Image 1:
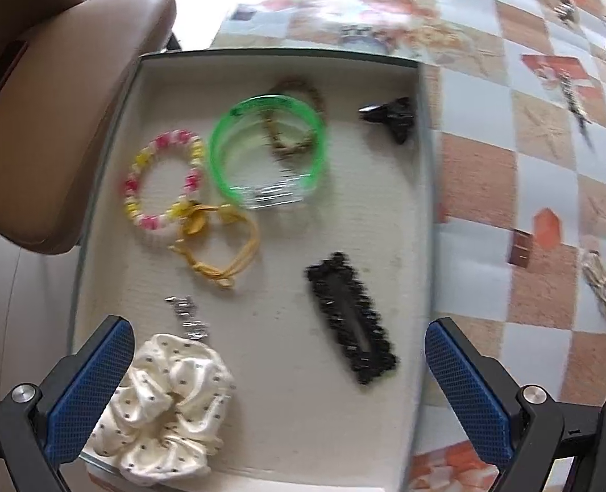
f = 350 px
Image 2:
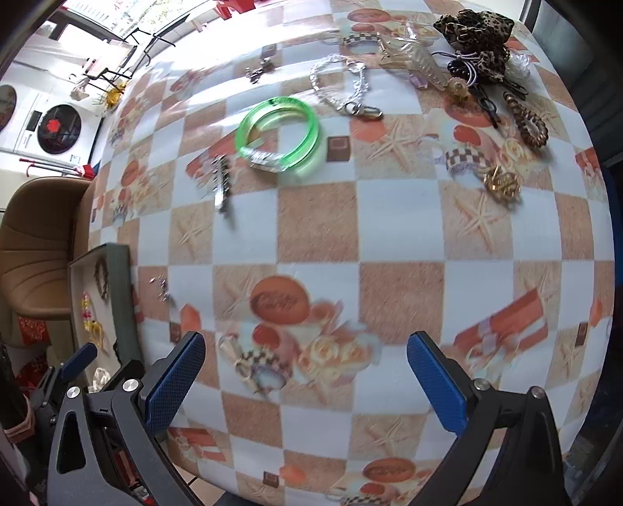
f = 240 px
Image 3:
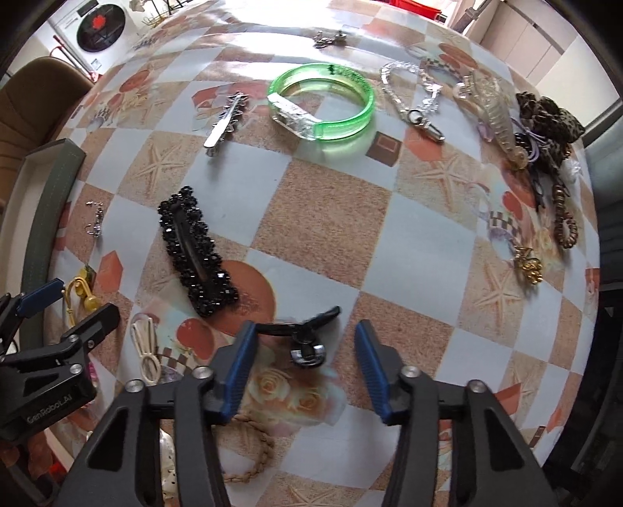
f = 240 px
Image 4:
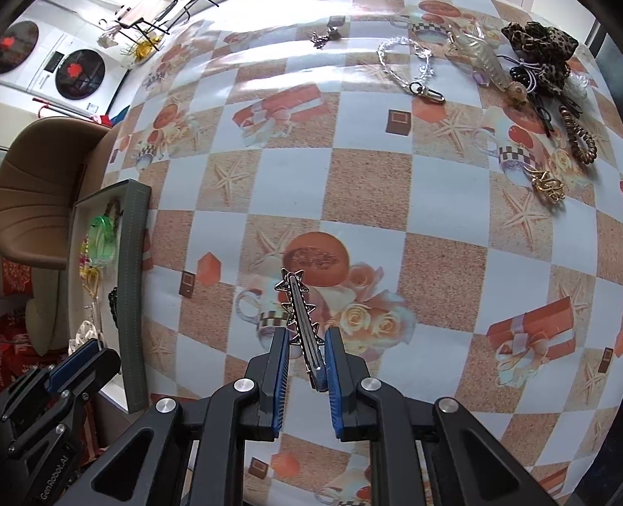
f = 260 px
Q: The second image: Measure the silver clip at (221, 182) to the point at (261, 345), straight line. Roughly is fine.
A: Approx. 6 in.
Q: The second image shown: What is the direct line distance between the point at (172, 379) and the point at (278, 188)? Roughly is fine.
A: Approx. 7 in.
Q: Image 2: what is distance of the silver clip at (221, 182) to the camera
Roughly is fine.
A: Approx. 8 in.
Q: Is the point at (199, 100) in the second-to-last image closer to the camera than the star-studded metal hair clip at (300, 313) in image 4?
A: No.
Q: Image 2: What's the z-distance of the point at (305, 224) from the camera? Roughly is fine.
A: Approx. 7 in.
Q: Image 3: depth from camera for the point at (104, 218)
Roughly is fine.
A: Approx. 6 in.
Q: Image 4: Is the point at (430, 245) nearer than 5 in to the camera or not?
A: No.
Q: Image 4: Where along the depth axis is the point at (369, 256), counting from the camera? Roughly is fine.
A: Approx. 7 in.
